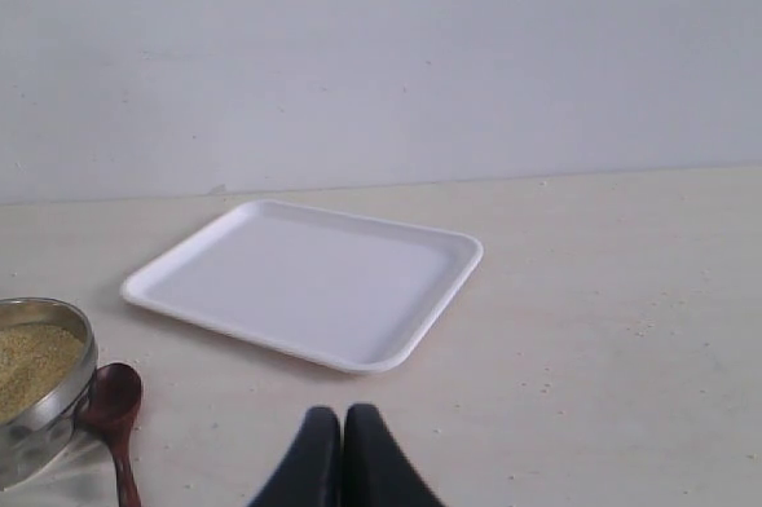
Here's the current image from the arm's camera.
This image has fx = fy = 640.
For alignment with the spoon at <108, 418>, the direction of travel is left.
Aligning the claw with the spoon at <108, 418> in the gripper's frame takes 14.1 centimeters left and 14.3 centimeters down.
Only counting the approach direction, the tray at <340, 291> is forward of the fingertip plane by 37.4 centimeters.
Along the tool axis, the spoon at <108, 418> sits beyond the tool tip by 23.7 centimeters.
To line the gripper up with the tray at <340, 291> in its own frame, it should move 0.1 centimeters right and 11.5 centimeters down.
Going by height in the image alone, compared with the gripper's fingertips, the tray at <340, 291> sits higher.
